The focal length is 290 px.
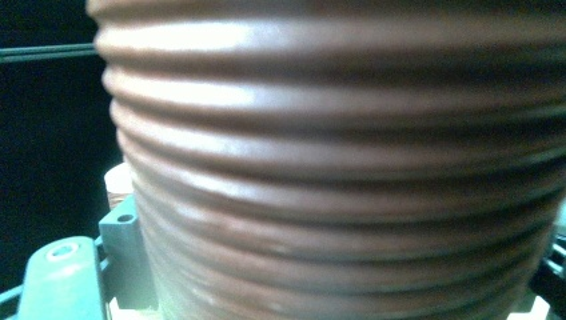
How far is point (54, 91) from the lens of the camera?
3.093 ft

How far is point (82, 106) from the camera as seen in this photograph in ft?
3.309

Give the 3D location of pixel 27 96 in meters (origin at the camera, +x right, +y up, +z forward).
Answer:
(-0.784, 0.194, 0.885)

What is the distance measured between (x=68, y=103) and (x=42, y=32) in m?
0.229

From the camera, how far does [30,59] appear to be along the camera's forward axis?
894mm

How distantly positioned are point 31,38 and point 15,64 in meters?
0.104

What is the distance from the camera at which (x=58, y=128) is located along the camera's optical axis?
0.945m

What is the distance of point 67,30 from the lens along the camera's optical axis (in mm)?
986

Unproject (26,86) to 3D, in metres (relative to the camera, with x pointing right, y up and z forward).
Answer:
(-0.788, 0.227, 0.885)

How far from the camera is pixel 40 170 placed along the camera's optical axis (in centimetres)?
89.9

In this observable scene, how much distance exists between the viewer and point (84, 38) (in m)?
1.034

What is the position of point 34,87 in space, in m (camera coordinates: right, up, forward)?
(-0.777, 0.227, 0.901)

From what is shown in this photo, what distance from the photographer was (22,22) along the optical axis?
0.884m

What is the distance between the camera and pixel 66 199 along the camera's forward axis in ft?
3.123
